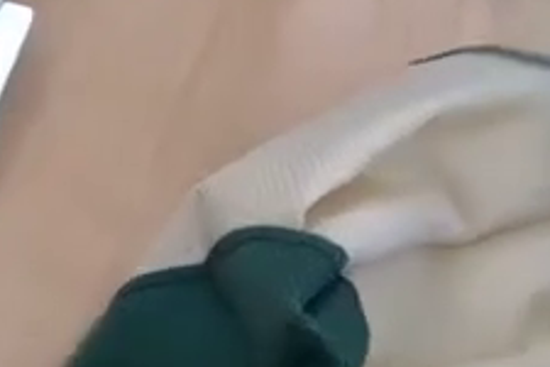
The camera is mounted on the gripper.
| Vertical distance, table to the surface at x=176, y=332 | 6.4 centimetres. |
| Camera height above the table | 17.2 centimetres. |
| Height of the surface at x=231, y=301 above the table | 7.2 centimetres. |
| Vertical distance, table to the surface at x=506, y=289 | 5.9 centimetres. |
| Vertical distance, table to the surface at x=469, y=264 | 5.7 centimetres. |
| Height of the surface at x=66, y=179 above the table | 0.0 centimetres. |
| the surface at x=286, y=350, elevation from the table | 8.2 centimetres. |
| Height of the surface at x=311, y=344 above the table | 8.5 centimetres. |
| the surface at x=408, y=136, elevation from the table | 6.2 centimetres. |
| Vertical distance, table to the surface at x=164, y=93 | 0.0 centimetres. |
